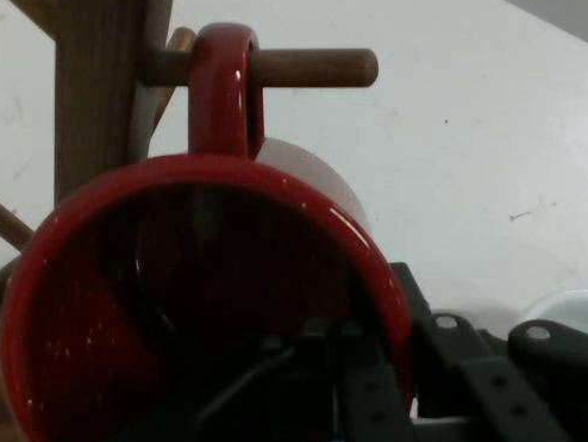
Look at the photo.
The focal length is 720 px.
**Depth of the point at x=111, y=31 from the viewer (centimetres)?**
17

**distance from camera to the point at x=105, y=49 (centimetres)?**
18

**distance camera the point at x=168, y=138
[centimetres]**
53

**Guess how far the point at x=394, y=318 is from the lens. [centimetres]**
16

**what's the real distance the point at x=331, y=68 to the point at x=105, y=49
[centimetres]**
6

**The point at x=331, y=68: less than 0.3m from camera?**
Yep

